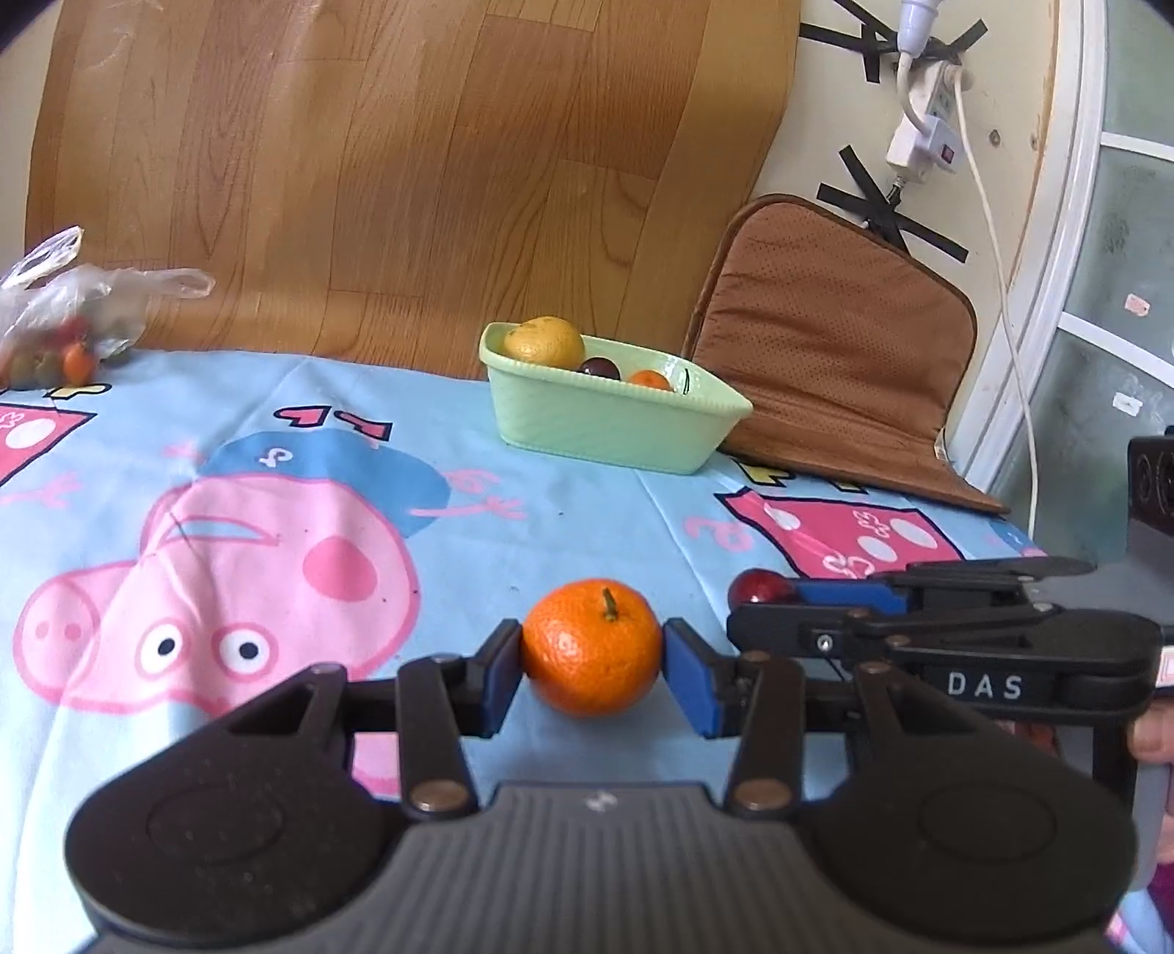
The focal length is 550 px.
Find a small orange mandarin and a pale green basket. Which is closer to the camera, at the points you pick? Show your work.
Small orange mandarin: pixel (591, 646), depth ≈ 14.0 cm
Pale green basket: pixel (609, 425), depth ≈ 31.6 cm
Compare the depths: 14.0 < 31.6
Closer: small orange mandarin
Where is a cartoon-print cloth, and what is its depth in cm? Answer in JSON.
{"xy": [220, 528], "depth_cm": 18.5}
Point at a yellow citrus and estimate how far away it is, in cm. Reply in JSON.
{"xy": [544, 341], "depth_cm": 37.8}
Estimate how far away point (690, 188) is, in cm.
42.1
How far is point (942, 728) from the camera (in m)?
0.073
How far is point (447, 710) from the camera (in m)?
0.082
